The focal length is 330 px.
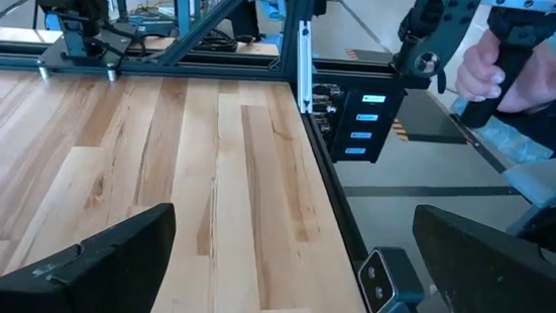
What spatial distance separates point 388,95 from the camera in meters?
0.67

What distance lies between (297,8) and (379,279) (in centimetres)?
44.4

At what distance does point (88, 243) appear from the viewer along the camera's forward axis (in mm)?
72

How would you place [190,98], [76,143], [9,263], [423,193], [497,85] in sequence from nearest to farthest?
[9,263]
[497,85]
[76,143]
[190,98]
[423,193]

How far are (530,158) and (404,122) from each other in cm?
78.3

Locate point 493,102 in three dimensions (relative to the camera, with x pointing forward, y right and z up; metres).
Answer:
(0.357, 0.230, 0.057)

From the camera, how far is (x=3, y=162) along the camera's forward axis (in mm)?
371

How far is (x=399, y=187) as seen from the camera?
5.810 ft

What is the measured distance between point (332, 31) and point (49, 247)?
3640mm

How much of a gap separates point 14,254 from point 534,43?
52.5 cm

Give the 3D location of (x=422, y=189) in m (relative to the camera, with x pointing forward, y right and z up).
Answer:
(1.784, 0.777, -0.178)

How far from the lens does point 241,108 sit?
53.1cm

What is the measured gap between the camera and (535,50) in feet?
1.14

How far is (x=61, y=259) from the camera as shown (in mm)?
64

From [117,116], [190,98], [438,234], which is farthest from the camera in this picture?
[190,98]

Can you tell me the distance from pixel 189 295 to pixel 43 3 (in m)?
0.48

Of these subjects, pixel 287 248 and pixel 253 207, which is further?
pixel 253 207

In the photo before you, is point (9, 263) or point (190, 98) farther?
point (190, 98)

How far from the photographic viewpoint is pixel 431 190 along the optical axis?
178.4 cm

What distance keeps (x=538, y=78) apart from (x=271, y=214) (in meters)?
0.31

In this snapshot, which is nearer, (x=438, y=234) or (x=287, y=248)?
(x=438, y=234)

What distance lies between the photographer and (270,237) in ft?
1.11

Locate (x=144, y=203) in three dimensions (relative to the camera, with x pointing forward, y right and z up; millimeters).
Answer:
(352, -147, -52)
